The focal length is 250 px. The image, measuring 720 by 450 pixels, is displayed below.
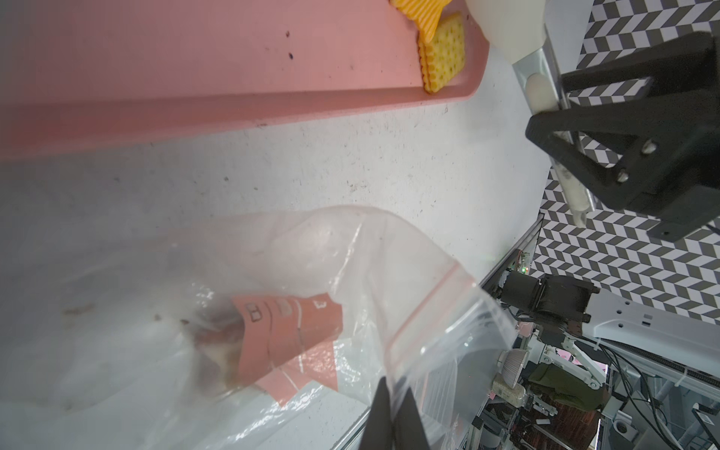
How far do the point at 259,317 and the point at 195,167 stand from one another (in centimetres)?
6.7

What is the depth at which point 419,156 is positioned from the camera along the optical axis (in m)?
0.201

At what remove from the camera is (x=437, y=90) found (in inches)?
7.20

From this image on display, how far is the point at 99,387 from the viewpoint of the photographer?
3.64 inches

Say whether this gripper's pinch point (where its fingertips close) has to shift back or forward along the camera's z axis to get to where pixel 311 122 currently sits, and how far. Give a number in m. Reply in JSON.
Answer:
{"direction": "forward", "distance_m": 0.029}

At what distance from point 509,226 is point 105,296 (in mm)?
517

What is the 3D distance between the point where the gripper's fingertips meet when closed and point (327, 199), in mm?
93

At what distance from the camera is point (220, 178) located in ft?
0.334

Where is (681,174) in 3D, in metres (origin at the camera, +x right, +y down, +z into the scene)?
(0.172, -0.037, 0.145)

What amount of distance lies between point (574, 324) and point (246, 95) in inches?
18.66

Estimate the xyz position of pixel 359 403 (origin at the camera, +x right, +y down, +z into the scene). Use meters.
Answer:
(-0.022, 0.144, 0.240)

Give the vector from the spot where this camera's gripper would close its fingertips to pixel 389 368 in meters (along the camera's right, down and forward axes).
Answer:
(0.002, -0.008, -0.005)

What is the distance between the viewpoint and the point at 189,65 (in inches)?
3.30

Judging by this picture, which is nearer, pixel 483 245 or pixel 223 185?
pixel 223 185

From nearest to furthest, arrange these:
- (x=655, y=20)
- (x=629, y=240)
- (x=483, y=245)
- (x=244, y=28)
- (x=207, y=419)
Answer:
(x=244, y=28)
(x=207, y=419)
(x=483, y=245)
(x=655, y=20)
(x=629, y=240)

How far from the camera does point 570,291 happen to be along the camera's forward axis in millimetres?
408

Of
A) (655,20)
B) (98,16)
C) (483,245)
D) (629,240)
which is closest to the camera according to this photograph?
(98,16)

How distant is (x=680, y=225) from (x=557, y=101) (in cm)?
9.7

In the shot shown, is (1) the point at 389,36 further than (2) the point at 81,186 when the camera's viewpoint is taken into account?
Yes

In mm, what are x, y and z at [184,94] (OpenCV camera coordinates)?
(-67, -46, 85)

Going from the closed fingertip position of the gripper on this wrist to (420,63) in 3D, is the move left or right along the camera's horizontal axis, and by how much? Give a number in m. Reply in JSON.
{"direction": "right", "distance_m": 0.026}

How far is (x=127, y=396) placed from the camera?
10.0 cm

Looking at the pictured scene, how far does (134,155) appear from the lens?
0.081 metres

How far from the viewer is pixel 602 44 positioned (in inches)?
20.28

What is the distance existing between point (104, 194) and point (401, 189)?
0.158m

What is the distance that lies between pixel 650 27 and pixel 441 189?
1.926ft

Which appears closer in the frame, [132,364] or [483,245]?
[132,364]
